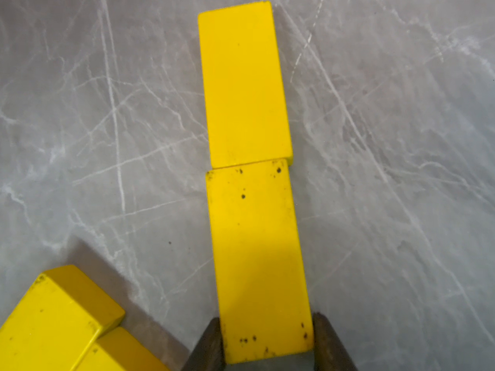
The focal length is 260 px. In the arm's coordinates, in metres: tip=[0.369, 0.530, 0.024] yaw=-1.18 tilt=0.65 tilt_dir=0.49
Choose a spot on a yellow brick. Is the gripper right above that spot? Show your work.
Yellow brick: pixel (256, 252)
Going straight down, the gripper lands at: (271, 331)
Error right in the picture ~ -0.005 m
Error up in the picture ~ 0.027 m
Picture right, in the arm's axes = (cos(yaw), sin(yaw)) = (cos(-1.18), sin(-1.18)) = (0.381, -0.925)
Picture up, in the arm's axes = (-sin(yaw), cos(yaw)) = (0.925, 0.381)
Move = error right * picture right + error up * picture up = -0.005 * (0.381, -0.925) + 0.027 * (0.925, 0.381) = (0.023, 0.015) m
Target = tip + move = (0.369, 0.530) + (0.023, 0.015) = (0.392, 0.545) m
Distance to move = sqrt(0.023**2 + 0.015**2) = 0.027 m
Lined up (within 0.02 m)? 0.027 >= 0.02, so no
